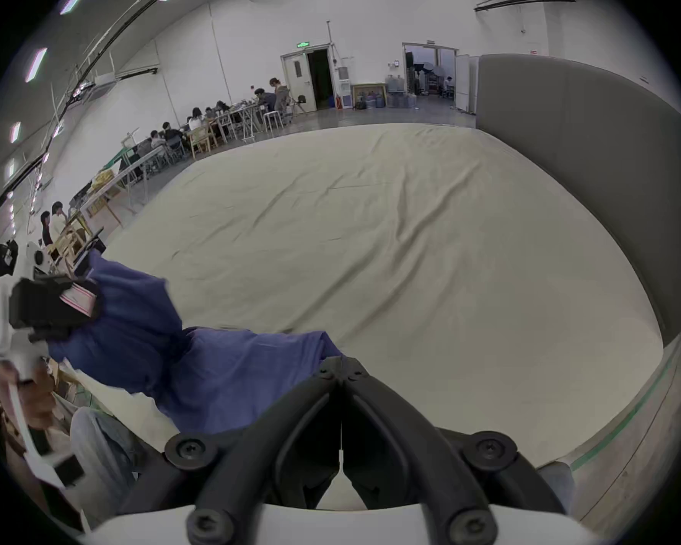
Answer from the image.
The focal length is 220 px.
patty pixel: can't see any patty
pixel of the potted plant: not in view
nearest pick (the spot at (440, 256), the spot at (265, 117)): the spot at (440, 256)
farther from camera (the shirt at (211, 365) vs the spot at (339, 108)): the spot at (339, 108)
lens-to-spot at (408, 154) distance: 25.9 in
